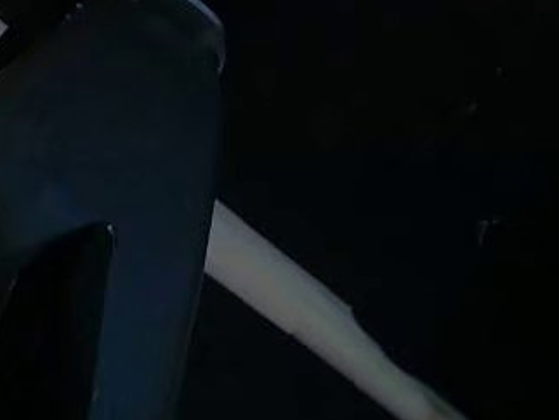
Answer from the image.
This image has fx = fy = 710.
- i need the depth for pixel 323,367
- 0.755 m
- i need the depth for pixel 518,0
- 0.634 m
- i need the depth for pixel 52,212
- 0.118 m
- i need the depth for pixel 441,228
- 0.705 m
- i need the depth for pixel 401,217
- 0.699 m
- i need the depth for pixel 525,85
- 0.662 m
